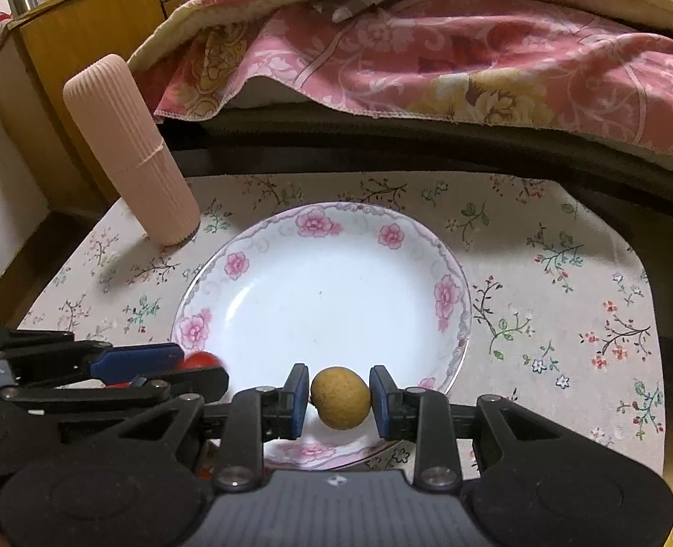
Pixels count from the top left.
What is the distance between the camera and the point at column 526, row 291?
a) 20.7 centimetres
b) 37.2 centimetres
a) 20.7 centimetres
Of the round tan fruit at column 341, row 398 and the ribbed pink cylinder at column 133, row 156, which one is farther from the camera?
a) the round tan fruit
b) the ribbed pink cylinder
b) the ribbed pink cylinder
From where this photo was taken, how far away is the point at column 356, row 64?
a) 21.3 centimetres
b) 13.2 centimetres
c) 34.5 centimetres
a) 21.3 centimetres
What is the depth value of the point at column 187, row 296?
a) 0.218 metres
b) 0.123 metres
a) 0.218 metres
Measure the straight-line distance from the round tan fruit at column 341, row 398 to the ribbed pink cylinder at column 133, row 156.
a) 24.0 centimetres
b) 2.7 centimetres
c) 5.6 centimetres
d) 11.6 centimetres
a) 24.0 centimetres
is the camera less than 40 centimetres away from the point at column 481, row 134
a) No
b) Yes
b) Yes
